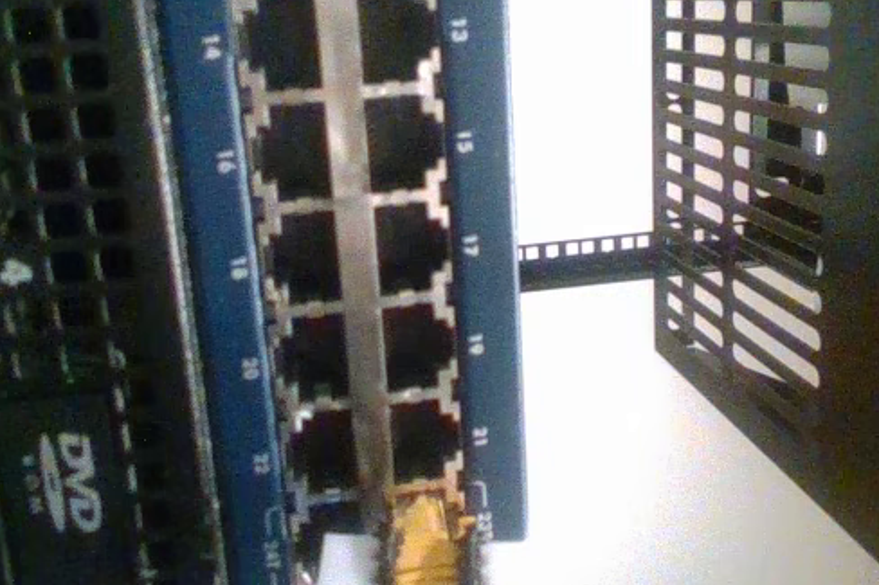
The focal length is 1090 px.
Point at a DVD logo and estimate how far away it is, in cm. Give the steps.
Pixel: (71, 495)
Endpoints: (61, 433), (76, 526)
Apparent span = √((76 − 61)² + (526 − 433)²) = 94 px
Actual span ≈ 1.2 cm
Depth = focal length × actual span / apparent span = 1090 × 1.2 / 94 = 13.9 cm
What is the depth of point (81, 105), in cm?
12.7
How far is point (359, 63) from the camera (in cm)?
14.0
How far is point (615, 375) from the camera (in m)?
2.703
